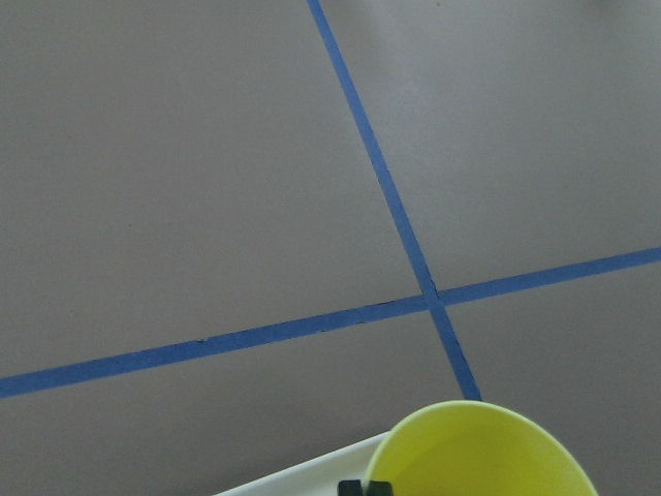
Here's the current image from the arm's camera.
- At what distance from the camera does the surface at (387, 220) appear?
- Somewhere near 310 millimeters.
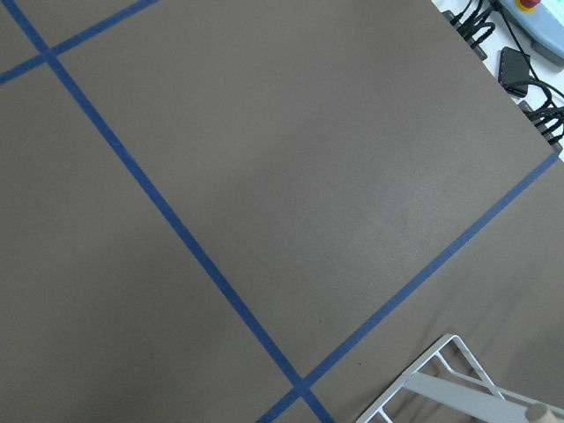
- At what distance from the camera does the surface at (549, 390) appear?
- Somewhere near 417 millimeters.
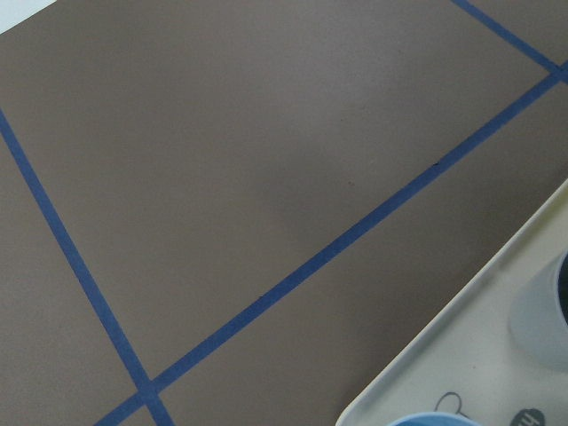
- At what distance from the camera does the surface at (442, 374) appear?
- Somewhere near 260 millimeters.
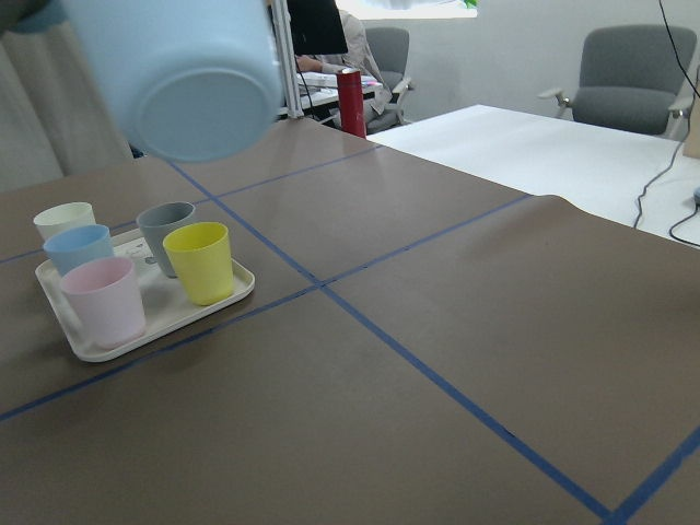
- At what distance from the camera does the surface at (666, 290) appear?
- Somewhere near 560 millimeters.
